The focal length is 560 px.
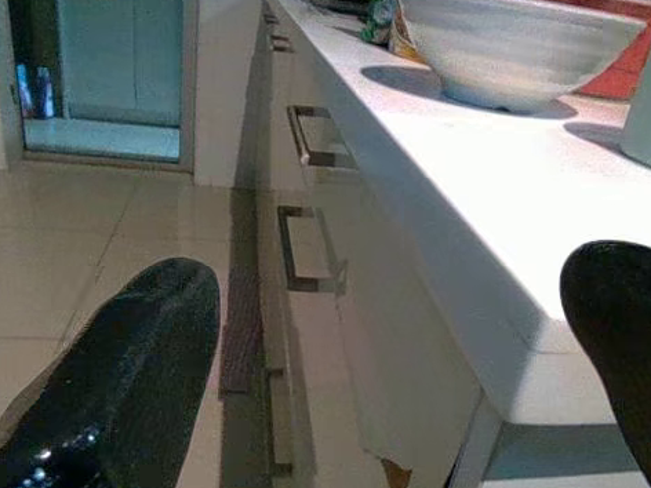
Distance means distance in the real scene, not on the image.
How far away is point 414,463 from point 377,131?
0.16m

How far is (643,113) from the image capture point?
0.27m

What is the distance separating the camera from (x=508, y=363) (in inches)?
5.40

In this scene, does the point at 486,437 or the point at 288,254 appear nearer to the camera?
the point at 486,437

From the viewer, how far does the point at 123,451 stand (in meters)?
0.06

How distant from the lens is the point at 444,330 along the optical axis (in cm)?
19.4

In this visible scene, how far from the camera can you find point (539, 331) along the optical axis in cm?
12.5

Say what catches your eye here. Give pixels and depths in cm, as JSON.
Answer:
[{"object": "bowl", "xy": [513, 37], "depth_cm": 30.9}]

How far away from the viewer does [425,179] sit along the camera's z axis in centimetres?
20.8

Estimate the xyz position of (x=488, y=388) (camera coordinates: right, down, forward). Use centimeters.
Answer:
(4.4, 3.9, 14.7)

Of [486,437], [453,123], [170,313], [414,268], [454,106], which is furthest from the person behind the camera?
[454,106]

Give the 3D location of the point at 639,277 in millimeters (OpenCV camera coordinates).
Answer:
(47, 5, 80)

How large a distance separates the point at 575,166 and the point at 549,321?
0.482 feet

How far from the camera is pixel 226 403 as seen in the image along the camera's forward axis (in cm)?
110.1

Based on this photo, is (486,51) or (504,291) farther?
(486,51)

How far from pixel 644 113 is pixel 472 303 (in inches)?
7.40

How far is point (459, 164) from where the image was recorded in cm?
22.2

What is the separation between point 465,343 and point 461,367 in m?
0.02
